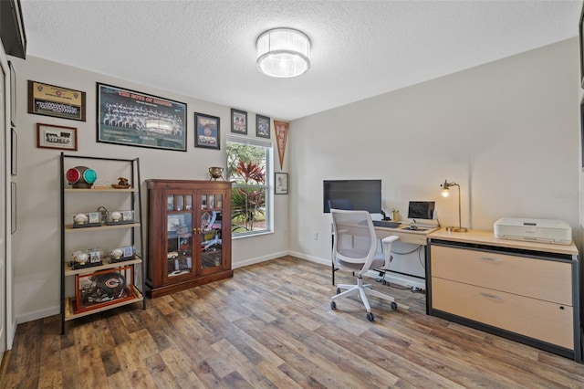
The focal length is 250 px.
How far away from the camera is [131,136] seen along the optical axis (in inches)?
115

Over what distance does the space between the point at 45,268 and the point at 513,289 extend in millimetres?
4079

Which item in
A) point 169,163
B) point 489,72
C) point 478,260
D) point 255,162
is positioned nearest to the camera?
point 478,260

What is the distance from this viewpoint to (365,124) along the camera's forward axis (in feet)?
11.7

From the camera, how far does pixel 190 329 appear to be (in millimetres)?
2191

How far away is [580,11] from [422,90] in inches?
51.6

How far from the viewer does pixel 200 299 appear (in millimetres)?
2770

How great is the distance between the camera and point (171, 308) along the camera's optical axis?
2586 mm

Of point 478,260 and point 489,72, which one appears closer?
point 478,260

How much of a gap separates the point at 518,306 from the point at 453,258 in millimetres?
512

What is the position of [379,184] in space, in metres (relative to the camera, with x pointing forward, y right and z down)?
(3.16, 1.08, -0.12)

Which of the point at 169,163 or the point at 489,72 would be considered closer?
the point at 489,72

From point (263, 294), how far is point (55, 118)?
2.76 metres

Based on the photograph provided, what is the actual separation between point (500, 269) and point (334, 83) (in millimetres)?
2431

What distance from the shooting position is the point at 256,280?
333 cm

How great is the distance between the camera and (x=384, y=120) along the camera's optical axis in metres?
3.37

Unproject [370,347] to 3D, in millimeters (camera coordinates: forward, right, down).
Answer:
(1922, 596, 1153)

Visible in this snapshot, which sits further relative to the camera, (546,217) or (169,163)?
(169,163)

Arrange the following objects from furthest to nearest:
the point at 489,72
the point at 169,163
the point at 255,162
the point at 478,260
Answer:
the point at 255,162 → the point at 169,163 → the point at 489,72 → the point at 478,260

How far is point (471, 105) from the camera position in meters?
2.67

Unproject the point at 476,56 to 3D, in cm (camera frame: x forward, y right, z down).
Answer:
(241, 175, -131)

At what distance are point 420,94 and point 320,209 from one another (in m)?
2.09

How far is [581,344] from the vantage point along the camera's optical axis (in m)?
1.81
